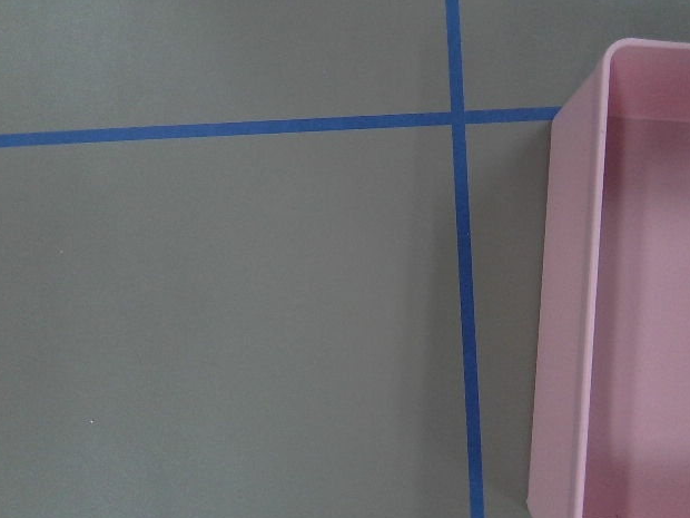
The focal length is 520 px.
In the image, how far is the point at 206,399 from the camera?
39.0 centimetres

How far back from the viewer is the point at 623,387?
1.249 feet

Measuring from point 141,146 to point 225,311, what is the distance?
142 millimetres

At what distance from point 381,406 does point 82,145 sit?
0.303m

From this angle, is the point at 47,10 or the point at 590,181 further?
the point at 47,10

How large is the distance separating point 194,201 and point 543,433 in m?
0.302

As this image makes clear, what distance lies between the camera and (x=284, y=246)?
0.392 metres

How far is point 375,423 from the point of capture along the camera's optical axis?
15.22 inches

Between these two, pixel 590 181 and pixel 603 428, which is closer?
pixel 590 181

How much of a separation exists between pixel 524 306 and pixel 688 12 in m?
0.256

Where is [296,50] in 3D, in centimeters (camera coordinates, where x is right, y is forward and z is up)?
(-3.7, 39.6, 16.0)

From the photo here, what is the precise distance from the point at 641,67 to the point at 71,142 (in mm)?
401

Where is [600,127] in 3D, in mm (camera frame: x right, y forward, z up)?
(142, 289, 73)

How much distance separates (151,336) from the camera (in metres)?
0.392

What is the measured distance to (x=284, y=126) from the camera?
0.395 metres

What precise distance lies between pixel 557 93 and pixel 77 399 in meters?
0.431

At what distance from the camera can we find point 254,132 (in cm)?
39.5

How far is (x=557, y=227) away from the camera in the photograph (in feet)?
1.175

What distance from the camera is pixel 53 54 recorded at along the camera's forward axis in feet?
1.315

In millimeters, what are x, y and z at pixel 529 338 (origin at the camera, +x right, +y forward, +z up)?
(137, 386, -59)
